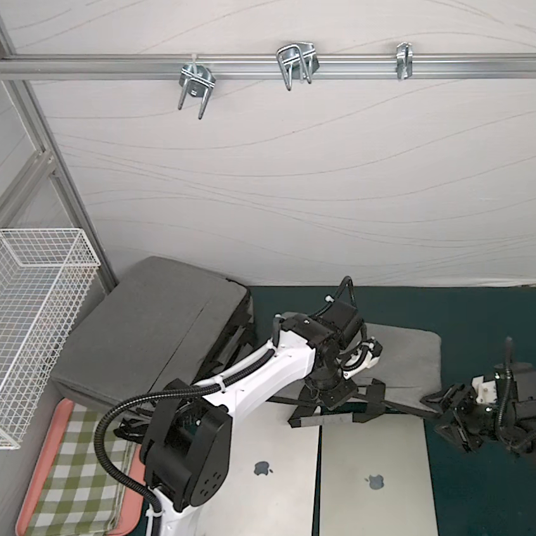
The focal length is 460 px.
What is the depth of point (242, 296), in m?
1.12
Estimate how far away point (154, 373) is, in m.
0.95
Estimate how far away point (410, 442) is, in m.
0.95
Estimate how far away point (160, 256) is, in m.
1.19
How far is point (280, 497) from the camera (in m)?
0.87
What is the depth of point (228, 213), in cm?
108.6
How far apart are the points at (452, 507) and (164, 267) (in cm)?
87.9
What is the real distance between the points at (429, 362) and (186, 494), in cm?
63.1
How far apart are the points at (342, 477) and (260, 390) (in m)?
0.40
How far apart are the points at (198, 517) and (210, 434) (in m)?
0.12
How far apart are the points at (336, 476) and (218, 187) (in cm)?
67.0
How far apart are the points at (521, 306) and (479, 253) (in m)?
0.21
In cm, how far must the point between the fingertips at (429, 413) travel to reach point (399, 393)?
6.7
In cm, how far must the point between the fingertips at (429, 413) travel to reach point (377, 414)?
10.0
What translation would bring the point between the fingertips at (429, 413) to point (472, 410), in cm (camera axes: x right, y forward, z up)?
5.1, -10.0, 2.2
